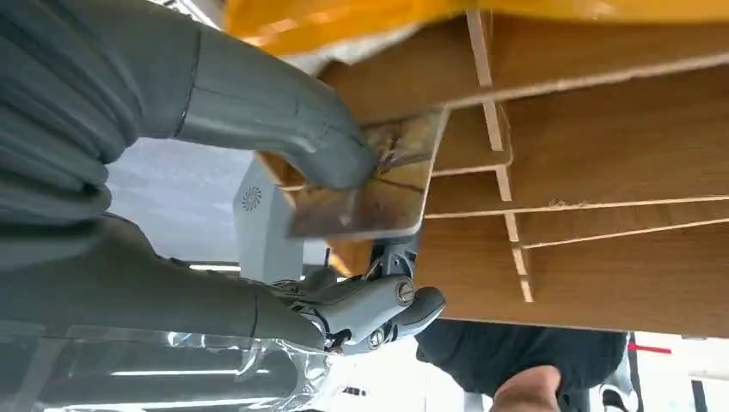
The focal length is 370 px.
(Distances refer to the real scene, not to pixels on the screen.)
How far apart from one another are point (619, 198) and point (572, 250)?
7.9cm

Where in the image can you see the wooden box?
[602,172]

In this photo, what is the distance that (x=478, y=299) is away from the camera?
0.237 metres

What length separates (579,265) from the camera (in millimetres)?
219

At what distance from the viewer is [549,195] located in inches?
6.59

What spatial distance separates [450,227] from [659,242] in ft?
0.394

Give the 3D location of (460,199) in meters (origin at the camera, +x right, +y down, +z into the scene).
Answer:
(0.048, -0.005, 0.186)

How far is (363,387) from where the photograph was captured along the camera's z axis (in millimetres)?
5251

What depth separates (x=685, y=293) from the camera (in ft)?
0.629

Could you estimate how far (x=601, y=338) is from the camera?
0.810m

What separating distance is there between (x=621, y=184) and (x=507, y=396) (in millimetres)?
696

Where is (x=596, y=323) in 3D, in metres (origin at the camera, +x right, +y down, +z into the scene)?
(0.128, 0.063, 0.204)

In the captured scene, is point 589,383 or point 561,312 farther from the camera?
point 589,383

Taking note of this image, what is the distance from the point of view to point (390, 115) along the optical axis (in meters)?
0.159

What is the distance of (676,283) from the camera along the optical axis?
195 mm

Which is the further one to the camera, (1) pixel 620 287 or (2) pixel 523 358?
(2) pixel 523 358

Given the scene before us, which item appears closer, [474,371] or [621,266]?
[621,266]

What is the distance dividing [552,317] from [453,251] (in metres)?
0.072
